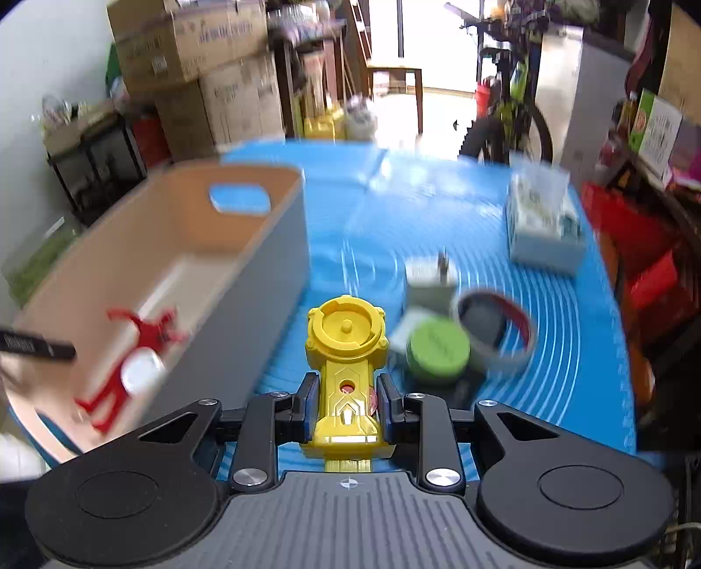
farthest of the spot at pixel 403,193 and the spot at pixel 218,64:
spot at pixel 218,64
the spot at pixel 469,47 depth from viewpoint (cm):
212.9
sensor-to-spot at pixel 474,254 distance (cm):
36.8
